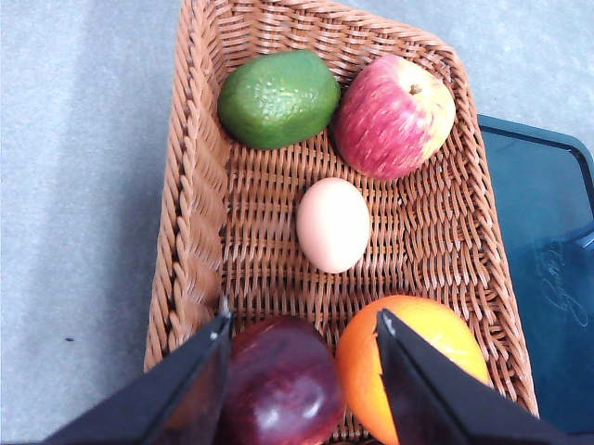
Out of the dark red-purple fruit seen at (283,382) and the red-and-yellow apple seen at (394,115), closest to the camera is the dark red-purple fruit.
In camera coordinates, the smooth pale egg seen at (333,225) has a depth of 24 centimeters.
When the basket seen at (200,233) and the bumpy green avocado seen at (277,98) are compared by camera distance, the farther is the bumpy green avocado.
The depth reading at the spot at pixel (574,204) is 39 centimeters.
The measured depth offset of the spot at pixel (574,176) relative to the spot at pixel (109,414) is 33 centimeters.
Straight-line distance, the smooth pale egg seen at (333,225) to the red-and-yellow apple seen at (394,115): 7 centimeters.
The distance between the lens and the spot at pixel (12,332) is 21 centimeters.
